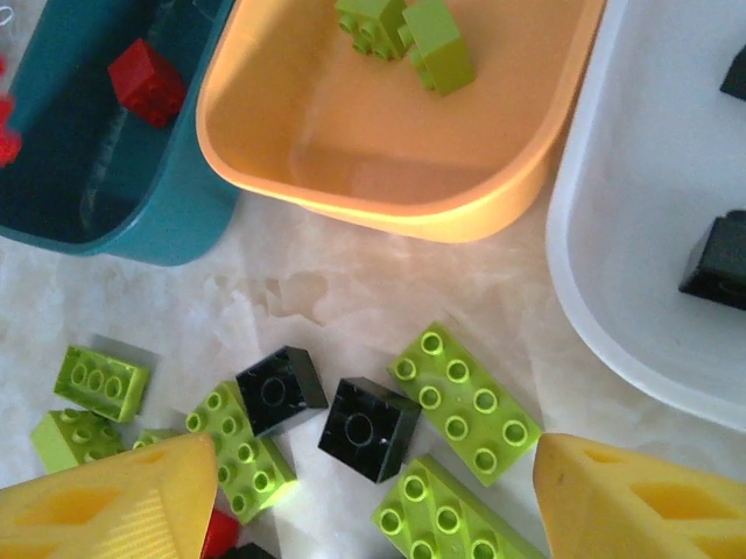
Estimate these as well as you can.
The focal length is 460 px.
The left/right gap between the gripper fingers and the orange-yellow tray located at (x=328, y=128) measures 25 mm left.
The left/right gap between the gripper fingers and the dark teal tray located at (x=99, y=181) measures 198 mm left.
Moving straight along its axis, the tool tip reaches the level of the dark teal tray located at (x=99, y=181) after 261 mm.
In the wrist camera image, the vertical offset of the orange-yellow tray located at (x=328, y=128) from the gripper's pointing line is 39 mm up.
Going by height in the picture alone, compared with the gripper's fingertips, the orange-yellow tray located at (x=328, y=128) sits higher.
